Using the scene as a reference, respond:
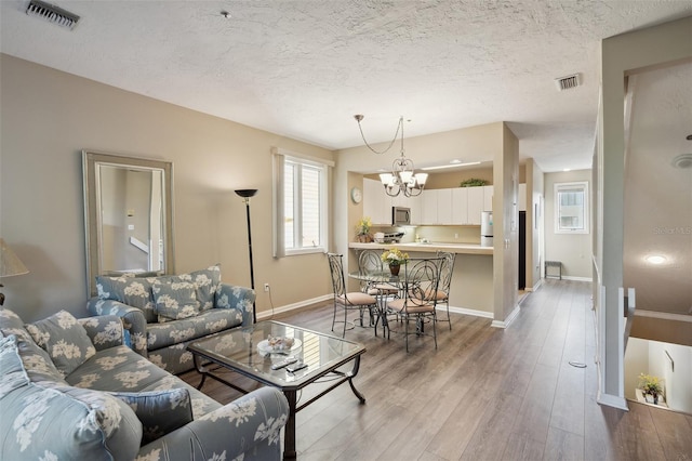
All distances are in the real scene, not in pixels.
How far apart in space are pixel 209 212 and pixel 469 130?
3753 millimetres

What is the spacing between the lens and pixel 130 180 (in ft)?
11.3

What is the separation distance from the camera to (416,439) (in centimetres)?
209

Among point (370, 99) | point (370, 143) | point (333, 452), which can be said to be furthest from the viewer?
point (370, 143)

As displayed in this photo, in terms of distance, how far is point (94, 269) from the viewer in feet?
10.4

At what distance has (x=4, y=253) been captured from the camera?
2406mm

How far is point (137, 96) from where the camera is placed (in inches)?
138

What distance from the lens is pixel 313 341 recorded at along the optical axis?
265 centimetres

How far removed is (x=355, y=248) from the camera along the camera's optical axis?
6000 mm

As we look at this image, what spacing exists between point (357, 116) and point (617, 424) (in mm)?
3807

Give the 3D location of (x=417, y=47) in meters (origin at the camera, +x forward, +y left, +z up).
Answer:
(2.59, -0.57, 1.45)

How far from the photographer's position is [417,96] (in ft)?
11.8

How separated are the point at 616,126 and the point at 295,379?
2.89m

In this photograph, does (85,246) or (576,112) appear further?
(576,112)

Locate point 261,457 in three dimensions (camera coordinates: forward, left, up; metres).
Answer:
(1.44, 0.37, -1.00)

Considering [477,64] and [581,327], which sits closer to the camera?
[477,64]

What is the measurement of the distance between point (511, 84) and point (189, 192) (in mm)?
3767

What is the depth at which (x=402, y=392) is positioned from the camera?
269 cm

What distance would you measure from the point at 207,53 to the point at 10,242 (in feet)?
7.46

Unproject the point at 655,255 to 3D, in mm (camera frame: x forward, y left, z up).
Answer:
(3357, -3171, -260)

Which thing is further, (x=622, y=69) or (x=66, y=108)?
(x=66, y=108)

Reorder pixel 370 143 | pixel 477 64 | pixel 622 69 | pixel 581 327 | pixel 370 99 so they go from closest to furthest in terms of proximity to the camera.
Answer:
pixel 622 69
pixel 477 64
pixel 370 99
pixel 581 327
pixel 370 143

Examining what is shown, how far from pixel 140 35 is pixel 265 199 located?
266 cm
